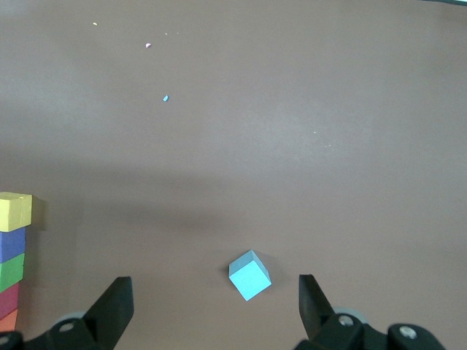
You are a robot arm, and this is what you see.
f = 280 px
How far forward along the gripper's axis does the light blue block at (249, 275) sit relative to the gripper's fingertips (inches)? 13.6
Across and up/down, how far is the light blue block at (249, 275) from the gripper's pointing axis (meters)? right 0.040, down 0.167
